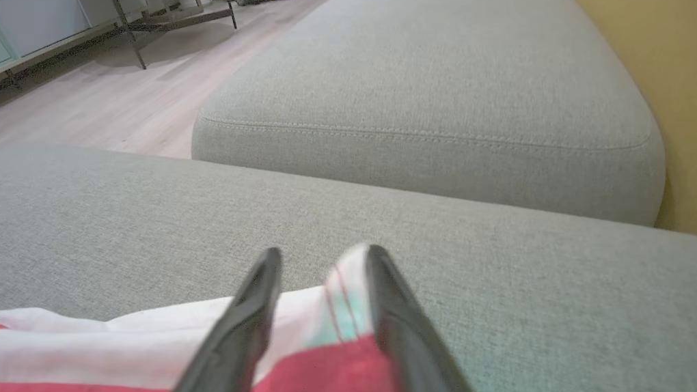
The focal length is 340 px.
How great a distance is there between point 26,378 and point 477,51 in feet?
1.63

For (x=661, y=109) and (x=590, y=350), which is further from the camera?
(x=661, y=109)

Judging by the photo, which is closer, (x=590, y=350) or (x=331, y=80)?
(x=590, y=350)

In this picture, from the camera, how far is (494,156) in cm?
34.6

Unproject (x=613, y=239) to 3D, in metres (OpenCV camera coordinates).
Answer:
(0.146, 0.024, 0.194)

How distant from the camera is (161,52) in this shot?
6.475 ft

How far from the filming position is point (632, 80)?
0.43 meters

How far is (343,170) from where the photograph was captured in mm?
385

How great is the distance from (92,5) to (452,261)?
2.70 m

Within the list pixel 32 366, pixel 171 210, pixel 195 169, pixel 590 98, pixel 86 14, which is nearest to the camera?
pixel 32 366

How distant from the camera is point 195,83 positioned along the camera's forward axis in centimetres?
150.9

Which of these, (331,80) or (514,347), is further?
(331,80)

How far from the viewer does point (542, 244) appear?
187 mm

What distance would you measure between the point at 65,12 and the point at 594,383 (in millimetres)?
2654

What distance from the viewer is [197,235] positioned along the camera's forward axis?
0.20 meters

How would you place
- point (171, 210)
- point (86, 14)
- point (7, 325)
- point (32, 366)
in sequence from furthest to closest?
point (86, 14) → point (171, 210) → point (7, 325) → point (32, 366)

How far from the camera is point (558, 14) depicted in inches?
22.60

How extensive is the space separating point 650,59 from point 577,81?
14.5cm

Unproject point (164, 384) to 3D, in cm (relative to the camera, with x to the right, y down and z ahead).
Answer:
(-6.5, 6.6, 10.7)

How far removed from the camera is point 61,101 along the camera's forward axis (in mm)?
1515

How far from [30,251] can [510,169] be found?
39.5 cm

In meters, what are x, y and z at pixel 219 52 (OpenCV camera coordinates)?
(-0.705, -0.784, 1.862)

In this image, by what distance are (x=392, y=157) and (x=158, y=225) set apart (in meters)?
0.24
